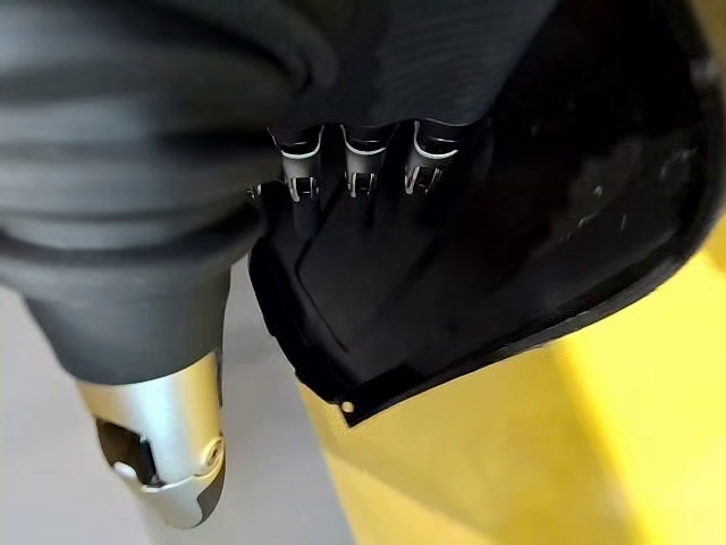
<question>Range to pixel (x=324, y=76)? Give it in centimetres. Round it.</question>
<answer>6 centimetres.</answer>
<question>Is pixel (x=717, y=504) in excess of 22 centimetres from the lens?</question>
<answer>No.</answer>
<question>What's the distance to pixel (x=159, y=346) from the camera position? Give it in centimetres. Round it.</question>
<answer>6 centimetres.</answer>
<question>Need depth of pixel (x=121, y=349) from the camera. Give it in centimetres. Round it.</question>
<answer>6 centimetres.</answer>
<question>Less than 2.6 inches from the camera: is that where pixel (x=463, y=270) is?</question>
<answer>No.</answer>
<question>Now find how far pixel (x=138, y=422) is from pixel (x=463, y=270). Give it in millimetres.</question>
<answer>131 millimetres.</answer>
